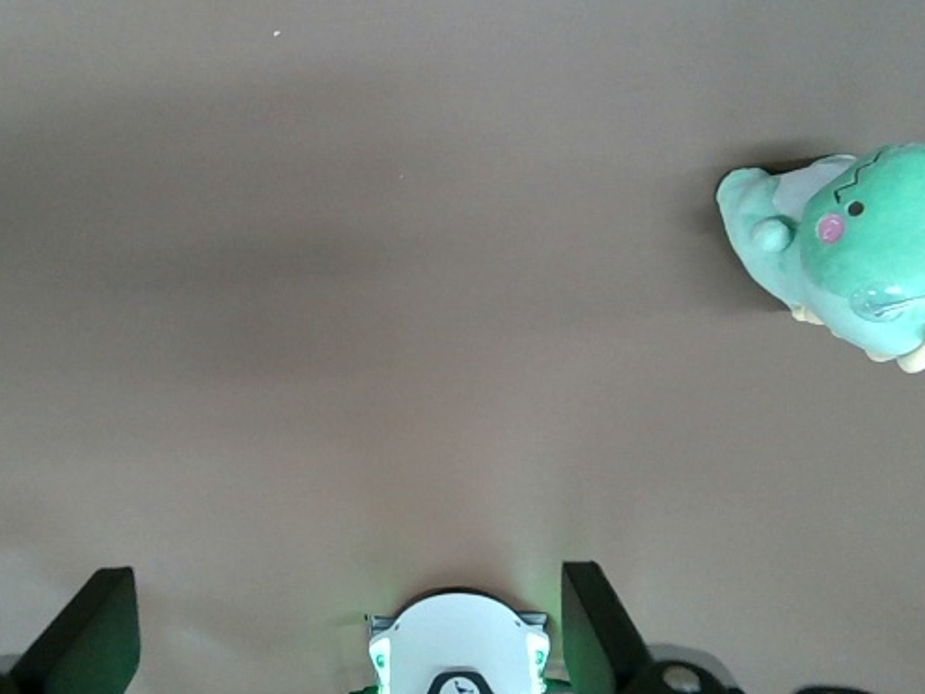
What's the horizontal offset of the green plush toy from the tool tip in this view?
right 10.9 inches

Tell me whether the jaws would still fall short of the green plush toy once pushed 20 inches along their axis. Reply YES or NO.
NO

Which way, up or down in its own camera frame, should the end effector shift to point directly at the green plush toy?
up

